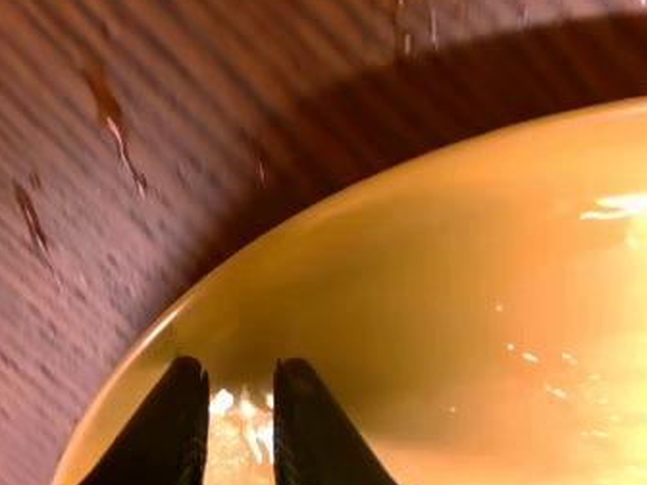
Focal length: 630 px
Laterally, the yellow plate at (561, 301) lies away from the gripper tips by 4.6 cm right.
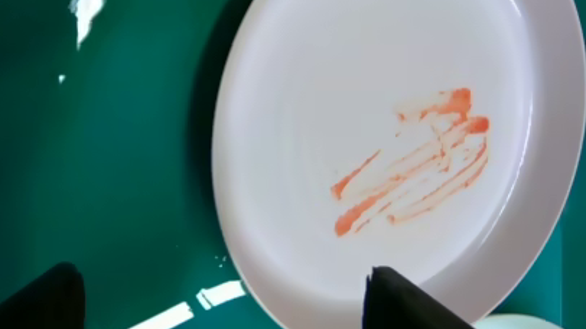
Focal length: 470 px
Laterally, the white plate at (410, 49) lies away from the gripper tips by 7.8 cm right.
